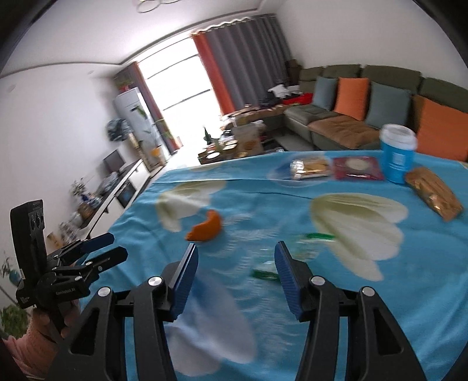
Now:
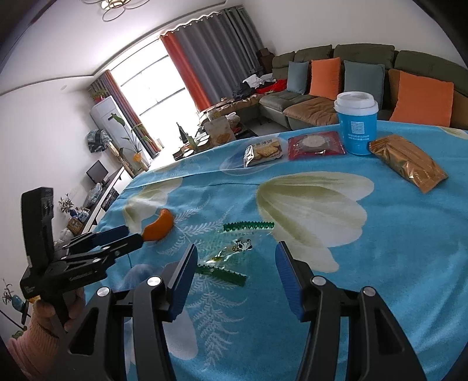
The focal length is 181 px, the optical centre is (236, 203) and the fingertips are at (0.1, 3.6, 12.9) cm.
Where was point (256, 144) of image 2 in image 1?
[304, 159]
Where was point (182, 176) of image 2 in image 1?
[225, 179]
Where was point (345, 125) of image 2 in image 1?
[388, 155]
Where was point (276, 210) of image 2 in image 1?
[329, 224]
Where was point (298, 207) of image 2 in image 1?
[348, 224]
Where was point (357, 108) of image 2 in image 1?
[400, 142]
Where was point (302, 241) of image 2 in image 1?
[355, 254]
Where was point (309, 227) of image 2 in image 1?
[359, 242]
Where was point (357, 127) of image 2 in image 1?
[397, 158]
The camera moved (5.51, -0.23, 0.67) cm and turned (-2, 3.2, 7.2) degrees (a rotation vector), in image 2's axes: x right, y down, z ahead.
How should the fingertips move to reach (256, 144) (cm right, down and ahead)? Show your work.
In image 1: (304, 159)
Lens distortion: too large to triangulate
Depth ~ 27.3 cm
Right of the camera ~ 3.3 cm
Down from the camera ~ -9.2 cm
From the fingertips = (right, down, depth) - fingertips = (3.3, -9.2, 27.3) - (0.1, 3.6, 12.9) = (3.2, -12.8, 14.4) cm
Between the fingers? no
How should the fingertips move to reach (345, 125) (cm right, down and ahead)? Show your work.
In image 1: (388, 155)
Lens distortion: too large to triangulate
Depth ~ 17.4 cm
Right of the camera ~ 13.3 cm
Down from the camera ~ -9.4 cm
From the fingertips = (right, down, depth) - fingertips = (13.3, -9.4, 17.4) - (0.1, 3.6, 12.9) = (13.2, -13.0, 4.5) cm
Between the fingers? no
